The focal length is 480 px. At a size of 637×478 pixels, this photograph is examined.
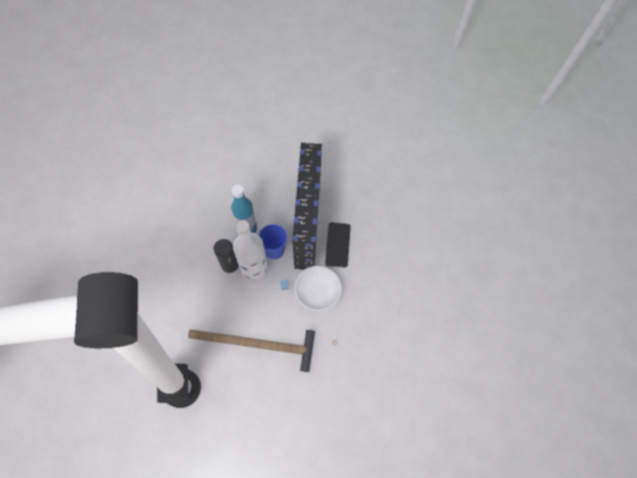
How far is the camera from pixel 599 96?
5.608 feet

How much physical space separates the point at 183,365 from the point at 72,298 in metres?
0.59

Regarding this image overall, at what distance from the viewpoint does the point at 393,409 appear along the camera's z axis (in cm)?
126.2

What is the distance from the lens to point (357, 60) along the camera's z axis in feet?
5.76

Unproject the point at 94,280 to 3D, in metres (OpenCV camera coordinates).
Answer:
(-0.283, 0.052, 0.611)

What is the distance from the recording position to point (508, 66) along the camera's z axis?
1.76 m

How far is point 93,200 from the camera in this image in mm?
1496

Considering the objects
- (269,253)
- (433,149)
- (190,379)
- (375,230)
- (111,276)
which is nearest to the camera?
(111,276)

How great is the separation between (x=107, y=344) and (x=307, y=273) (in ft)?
2.62

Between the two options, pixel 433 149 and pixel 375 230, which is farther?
pixel 433 149

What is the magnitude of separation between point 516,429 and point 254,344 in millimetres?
715

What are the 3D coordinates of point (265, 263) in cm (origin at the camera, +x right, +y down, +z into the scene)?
(-14.6, 6.7, 132.7)

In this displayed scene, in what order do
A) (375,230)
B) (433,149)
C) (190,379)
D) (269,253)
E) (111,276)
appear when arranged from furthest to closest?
(433,149)
(375,230)
(269,253)
(190,379)
(111,276)

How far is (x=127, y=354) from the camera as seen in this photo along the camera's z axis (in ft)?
2.42

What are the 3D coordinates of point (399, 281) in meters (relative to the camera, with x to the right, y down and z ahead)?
(0.236, 0.123, 1.408)

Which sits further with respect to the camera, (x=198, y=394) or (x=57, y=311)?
(x=198, y=394)

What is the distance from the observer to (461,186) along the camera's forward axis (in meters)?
1.54

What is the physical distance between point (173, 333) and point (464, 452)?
823mm

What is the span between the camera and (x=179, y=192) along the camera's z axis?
1.51 m

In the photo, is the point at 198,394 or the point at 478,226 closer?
the point at 198,394

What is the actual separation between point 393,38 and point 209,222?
984 millimetres

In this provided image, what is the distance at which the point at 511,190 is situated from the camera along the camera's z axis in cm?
154.2

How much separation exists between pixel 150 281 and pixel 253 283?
0.29 m
